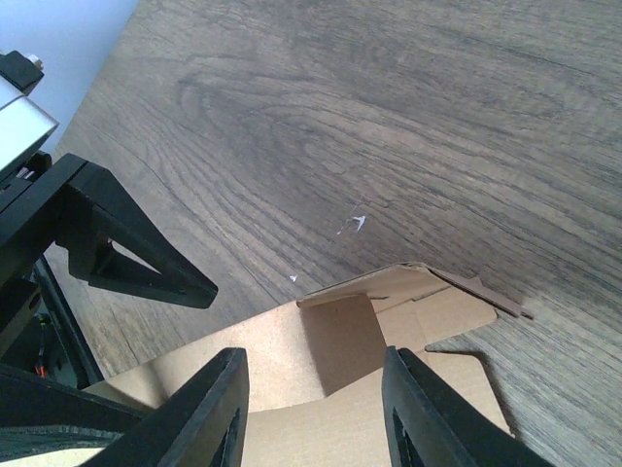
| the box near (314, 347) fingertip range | 0.02 m |
